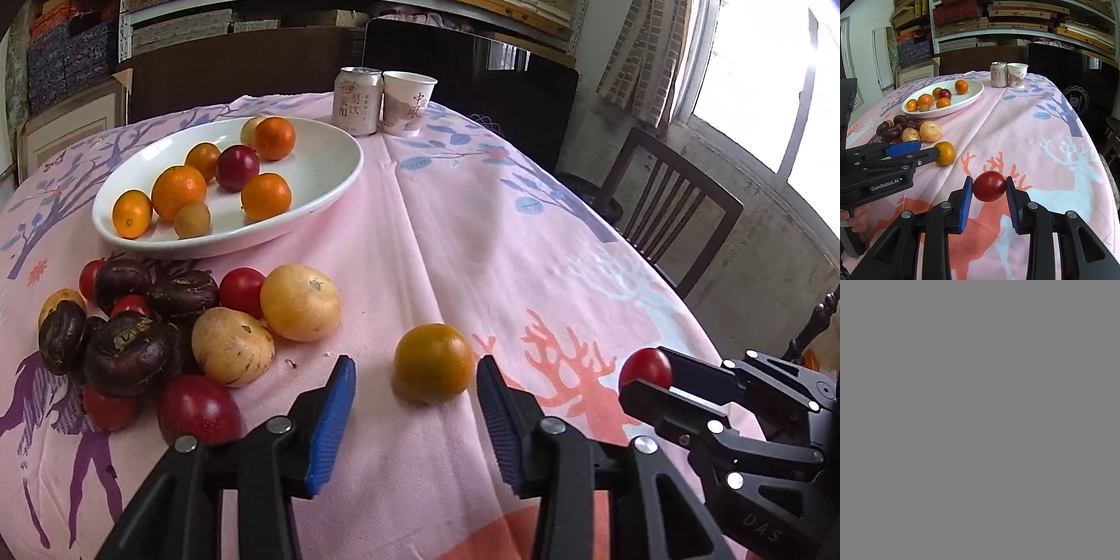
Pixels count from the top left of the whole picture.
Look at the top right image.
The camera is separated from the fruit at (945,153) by nineteen centimetres.
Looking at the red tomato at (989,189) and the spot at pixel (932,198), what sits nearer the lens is the red tomato at (989,189).
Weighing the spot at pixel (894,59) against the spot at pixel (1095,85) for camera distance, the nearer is the spot at pixel (1095,85).
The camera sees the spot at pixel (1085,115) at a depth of ninety-seven centimetres.
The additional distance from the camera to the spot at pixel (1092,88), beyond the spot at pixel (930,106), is forty-five centimetres.
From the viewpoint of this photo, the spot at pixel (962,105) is thirty centimetres away.
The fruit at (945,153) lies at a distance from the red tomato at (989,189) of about ten centimetres.
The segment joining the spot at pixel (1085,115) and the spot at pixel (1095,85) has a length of thirty-two centimetres.
